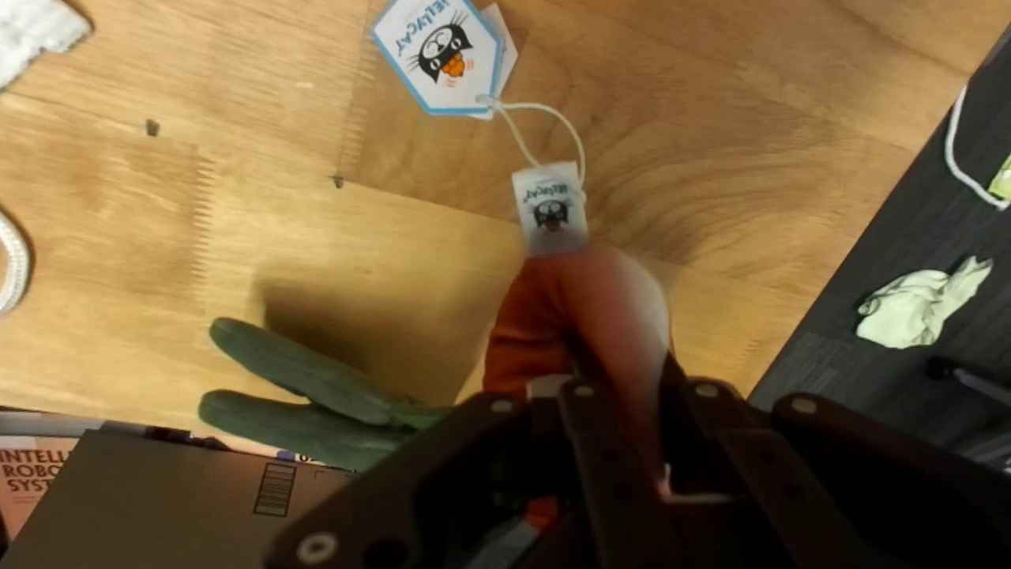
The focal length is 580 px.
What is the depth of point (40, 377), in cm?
25.8
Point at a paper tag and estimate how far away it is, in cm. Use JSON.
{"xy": [546, 186], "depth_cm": 16.8}
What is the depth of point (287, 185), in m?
0.225
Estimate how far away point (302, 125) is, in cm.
21.3
